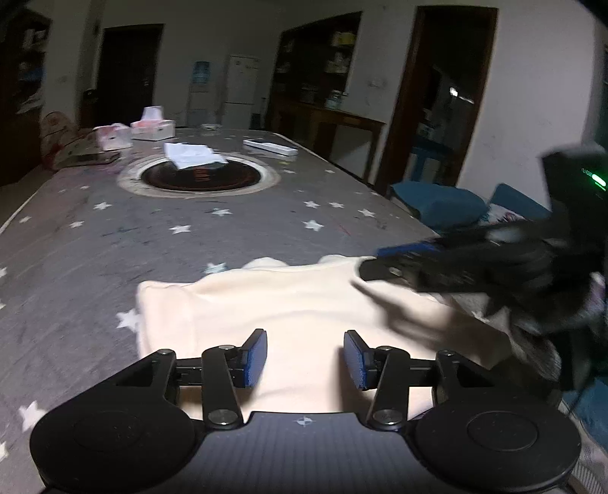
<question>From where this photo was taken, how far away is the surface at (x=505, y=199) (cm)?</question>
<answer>136 cm</answer>
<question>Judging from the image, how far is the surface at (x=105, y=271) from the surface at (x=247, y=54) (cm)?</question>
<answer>511 cm</answer>
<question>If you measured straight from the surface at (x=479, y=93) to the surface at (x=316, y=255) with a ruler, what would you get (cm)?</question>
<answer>207 cm</answer>
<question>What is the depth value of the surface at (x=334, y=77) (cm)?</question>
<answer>294 cm</answer>
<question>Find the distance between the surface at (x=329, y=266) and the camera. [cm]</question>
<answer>25 cm</answer>
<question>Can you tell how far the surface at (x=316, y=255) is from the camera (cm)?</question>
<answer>31 cm</answer>
